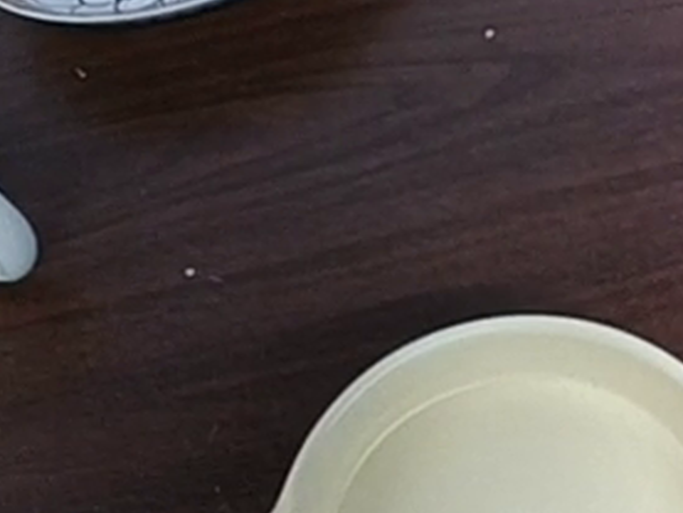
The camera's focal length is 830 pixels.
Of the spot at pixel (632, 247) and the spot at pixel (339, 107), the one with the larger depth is the spot at pixel (339, 107).
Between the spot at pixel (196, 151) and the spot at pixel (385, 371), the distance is 5.1 inches.
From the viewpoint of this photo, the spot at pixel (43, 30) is 13.7 inches away.
